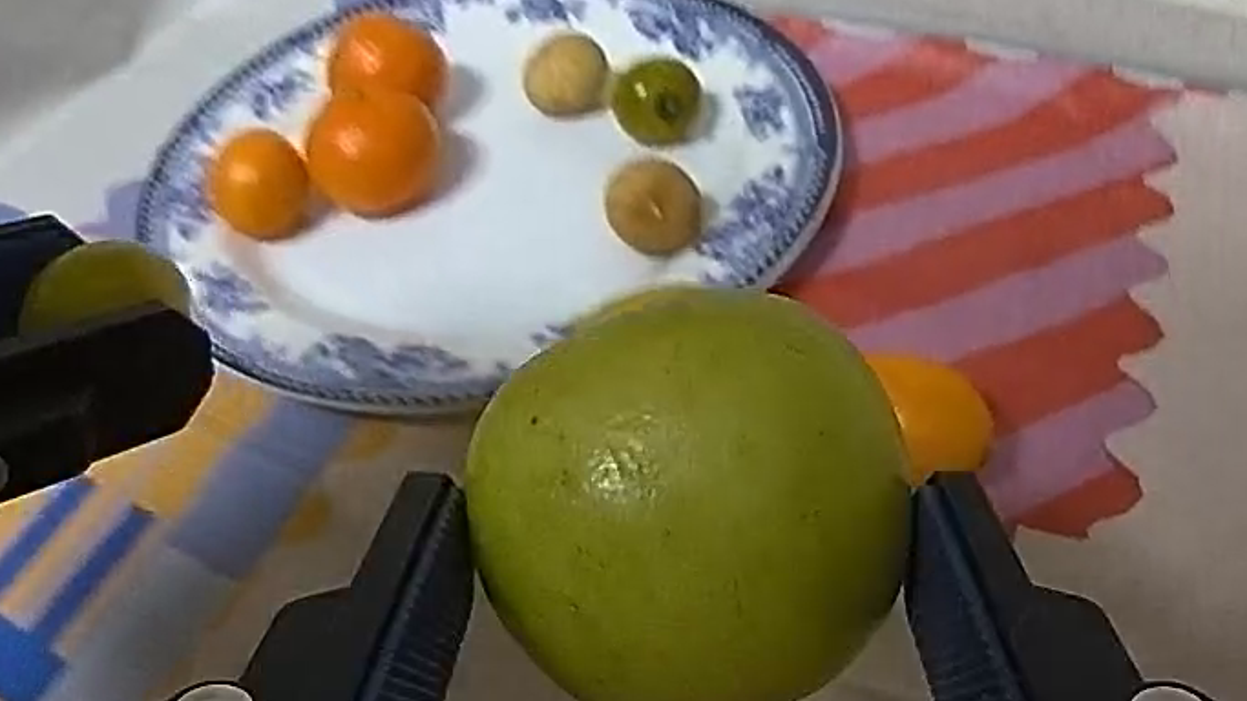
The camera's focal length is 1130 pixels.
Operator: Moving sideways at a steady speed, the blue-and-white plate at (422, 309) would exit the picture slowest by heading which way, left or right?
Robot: right
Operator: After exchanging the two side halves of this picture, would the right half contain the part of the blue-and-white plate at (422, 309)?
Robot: yes
